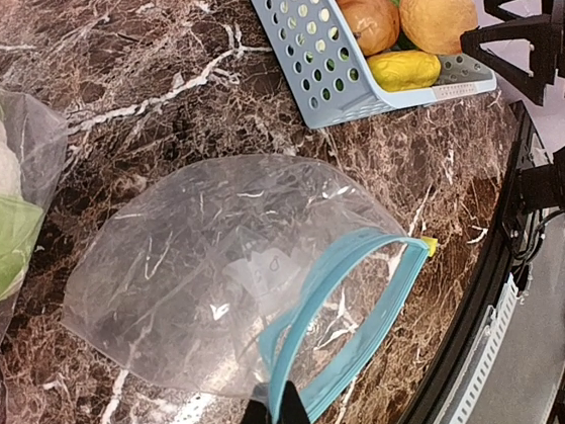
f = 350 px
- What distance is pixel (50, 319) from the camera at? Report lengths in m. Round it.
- Roughly 0.16 m from the viewpoint.
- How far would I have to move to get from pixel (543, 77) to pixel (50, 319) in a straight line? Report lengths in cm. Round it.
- Close to 35 cm.
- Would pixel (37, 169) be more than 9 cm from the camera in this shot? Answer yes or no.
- Yes
